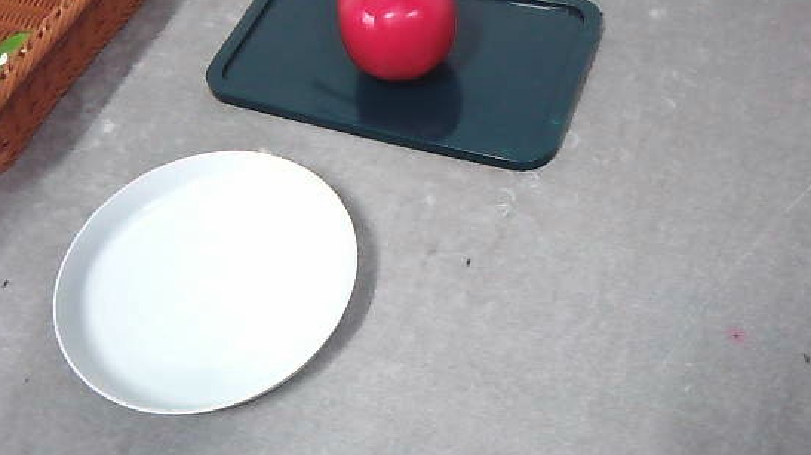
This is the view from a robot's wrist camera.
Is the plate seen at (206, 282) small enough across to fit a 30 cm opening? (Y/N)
Y

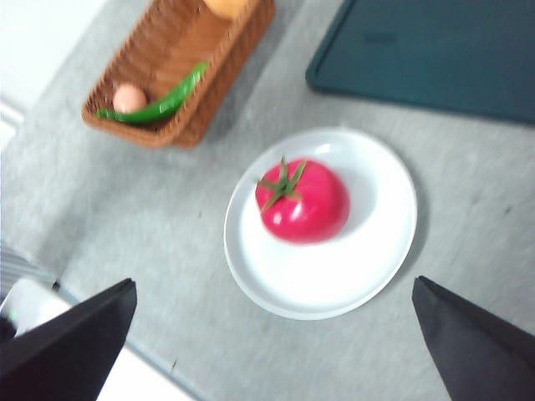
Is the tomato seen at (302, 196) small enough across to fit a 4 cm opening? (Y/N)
N

